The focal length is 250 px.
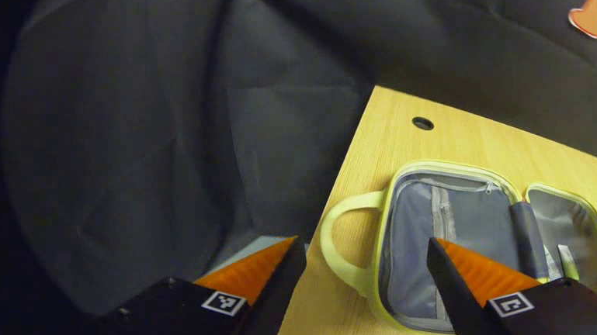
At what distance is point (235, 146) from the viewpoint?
812 millimetres

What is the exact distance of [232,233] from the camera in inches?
41.43

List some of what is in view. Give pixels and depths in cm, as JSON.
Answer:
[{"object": "suitcase", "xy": [379, 257], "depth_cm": 23.3}]

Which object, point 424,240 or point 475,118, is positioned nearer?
point 424,240

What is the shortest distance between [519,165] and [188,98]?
0.791m

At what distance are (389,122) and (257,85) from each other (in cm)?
38.1

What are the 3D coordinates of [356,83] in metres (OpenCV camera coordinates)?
(0.149, -0.255, 0.614)

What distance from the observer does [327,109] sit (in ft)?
2.258

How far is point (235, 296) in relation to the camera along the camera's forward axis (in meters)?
0.085

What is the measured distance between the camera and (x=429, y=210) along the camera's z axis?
11.52 inches

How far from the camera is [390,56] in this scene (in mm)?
508

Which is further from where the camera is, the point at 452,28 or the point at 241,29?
the point at 241,29

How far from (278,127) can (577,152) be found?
0.987 metres

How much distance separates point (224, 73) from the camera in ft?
2.019

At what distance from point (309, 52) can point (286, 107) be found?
0.628ft

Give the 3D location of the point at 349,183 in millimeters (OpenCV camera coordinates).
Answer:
(77, 28, 373)

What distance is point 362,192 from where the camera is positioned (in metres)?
0.356
